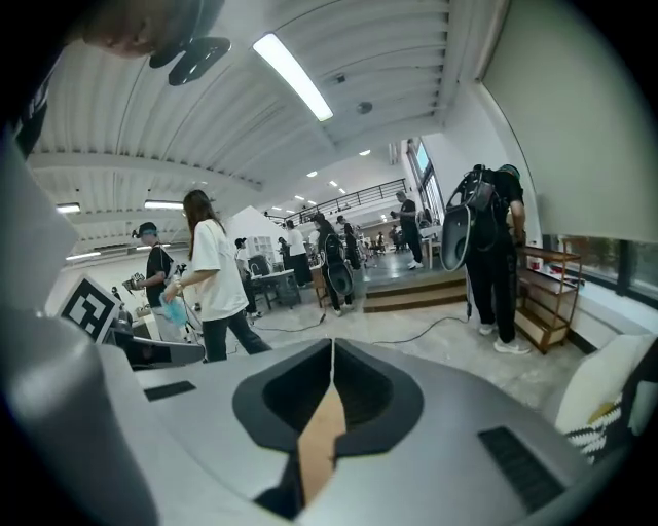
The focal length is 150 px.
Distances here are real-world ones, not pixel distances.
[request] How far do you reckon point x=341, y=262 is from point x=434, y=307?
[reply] 135 cm
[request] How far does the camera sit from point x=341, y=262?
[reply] 214 cm
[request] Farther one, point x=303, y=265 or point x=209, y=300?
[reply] point x=303, y=265
